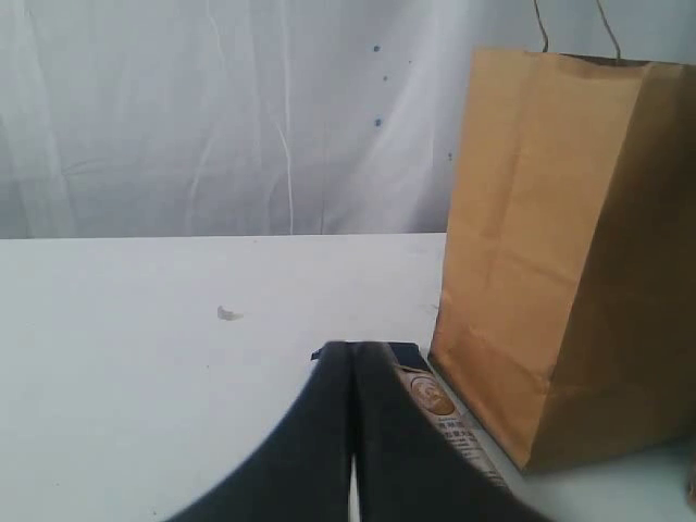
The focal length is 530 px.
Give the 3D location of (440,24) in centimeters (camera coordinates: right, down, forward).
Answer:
(12.7, -28.5, 72.2)

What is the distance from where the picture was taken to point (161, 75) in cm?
70.0

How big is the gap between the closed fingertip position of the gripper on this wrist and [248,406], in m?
0.30

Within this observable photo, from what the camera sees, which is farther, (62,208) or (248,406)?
(62,208)

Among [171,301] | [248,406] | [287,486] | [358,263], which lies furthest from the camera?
[358,263]

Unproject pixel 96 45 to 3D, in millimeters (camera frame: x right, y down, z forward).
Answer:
(-311, -239, 673)

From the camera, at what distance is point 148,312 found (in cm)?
51.8

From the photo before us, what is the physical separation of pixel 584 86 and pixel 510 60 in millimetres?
51

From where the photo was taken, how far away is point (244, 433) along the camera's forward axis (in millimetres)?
372

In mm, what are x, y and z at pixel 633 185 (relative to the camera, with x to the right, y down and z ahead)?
(134, -24, 251)

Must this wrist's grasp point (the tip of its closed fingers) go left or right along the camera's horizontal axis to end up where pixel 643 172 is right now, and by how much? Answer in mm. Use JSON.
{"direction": "right", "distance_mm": 136}

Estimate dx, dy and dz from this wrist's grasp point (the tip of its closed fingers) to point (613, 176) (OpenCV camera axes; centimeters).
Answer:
(12.1, -5.9, 12.7)

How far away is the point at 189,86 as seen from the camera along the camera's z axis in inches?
28.03

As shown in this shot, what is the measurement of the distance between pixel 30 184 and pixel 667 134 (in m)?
0.76

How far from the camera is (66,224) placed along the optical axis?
0.77 m

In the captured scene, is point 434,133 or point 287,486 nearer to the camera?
point 287,486

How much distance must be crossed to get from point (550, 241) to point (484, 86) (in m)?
0.10

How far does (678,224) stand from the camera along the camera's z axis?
0.853ft

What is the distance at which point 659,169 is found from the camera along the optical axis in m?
0.25

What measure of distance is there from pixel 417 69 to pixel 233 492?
2.430ft

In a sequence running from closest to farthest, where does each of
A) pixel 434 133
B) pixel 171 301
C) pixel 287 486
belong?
1. pixel 287 486
2. pixel 171 301
3. pixel 434 133

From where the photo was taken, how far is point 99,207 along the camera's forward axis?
2.503 ft

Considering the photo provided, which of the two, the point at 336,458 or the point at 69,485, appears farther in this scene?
the point at 69,485

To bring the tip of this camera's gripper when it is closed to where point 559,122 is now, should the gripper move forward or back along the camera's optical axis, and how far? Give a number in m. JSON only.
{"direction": "forward", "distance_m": 0.152}

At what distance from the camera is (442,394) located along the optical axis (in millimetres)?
405

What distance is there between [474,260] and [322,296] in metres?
0.25
